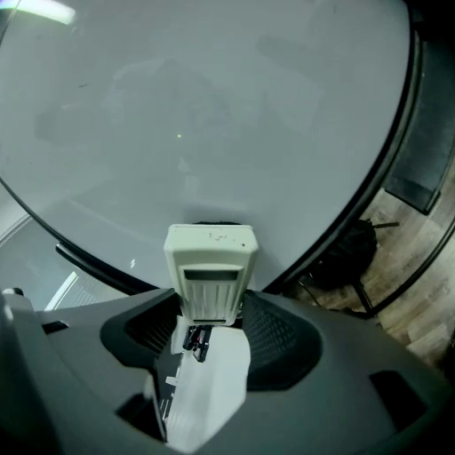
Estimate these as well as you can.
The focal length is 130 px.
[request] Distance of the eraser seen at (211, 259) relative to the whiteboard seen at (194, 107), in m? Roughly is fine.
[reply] 0.08 m
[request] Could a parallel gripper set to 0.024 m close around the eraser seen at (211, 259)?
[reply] Nope
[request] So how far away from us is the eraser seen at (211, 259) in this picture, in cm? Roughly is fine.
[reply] 7 cm
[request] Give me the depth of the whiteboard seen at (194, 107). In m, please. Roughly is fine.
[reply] 0.06 m
